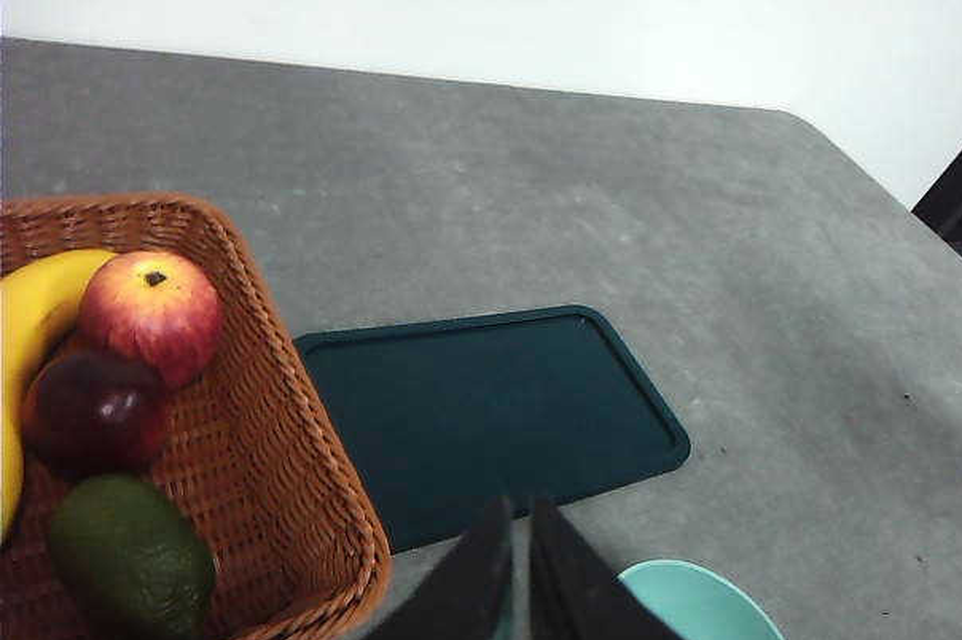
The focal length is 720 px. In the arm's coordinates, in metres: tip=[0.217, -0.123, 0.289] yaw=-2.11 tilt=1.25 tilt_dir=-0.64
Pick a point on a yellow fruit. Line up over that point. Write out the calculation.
Yellow fruit: pixel (40, 295)
Where the gripper would land: below the picture
Offset right in the picture ≈ -0.203 m
Offset up in the picture ≈ 0.230 m
Picture right, in the arm's axes = (cos(yaw), sin(yaw)) = (cos(-2.11), sin(-2.11)) = (-0.513, -0.858)
Picture up, in the arm's axes = (-sin(yaw), cos(yaw)) = (0.858, -0.513)
Move = offset right × picture right + offset up × picture up = -0.203 × (-0.513, -0.858) + 0.230 × (0.858, -0.513) = (0.301, 0.056) m
Target = tip + move = (0.217, -0.123) + (0.301, 0.056) = (0.518, -0.067) m
Distance to move = √(0.301² + 0.056²) = 0.306 m
Lined up already (within 0.02 m)? 0.306 ≥ 0.02, so no
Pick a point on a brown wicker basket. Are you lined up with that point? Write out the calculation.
Brown wicker basket: pixel (257, 465)
Where the gripper would land: below the picture
Offset right in the picture ≈ -0.077 m
Offset up in the picture ≈ 0.179 m
Picture right, in the arm's axes = (cos(yaw), sin(yaw)) = (cos(-2.11), sin(-2.11)) = (-0.513, -0.858)
Picture up, in the arm's axes = (-sin(yaw), cos(yaw)) = (0.858, -0.513)
Move = offset right × picture right + offset up × picture up = -0.077 × (-0.513, -0.858) + 0.179 × (0.858, -0.513) = (0.193, -0.026) m
Target = tip + move = (0.217, -0.123) + (0.193, -0.026) = (0.410, -0.149) m
Distance to move = √(0.193² + (-0.026)²) = 0.195 m
Lined up (within 0.02 m)? 0.195 ≥ 0.02, so no
